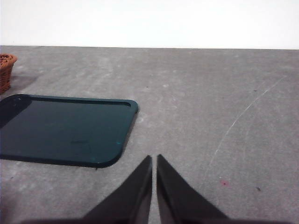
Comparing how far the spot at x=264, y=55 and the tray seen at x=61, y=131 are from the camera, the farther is the spot at x=264, y=55.
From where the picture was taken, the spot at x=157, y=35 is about 26.4 in away.
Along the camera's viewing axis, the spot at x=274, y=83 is 18.2 in out.
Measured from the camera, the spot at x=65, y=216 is 8.7 in away.
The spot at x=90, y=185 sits 9.9 in from the camera.
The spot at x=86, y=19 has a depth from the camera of 26.4 in.
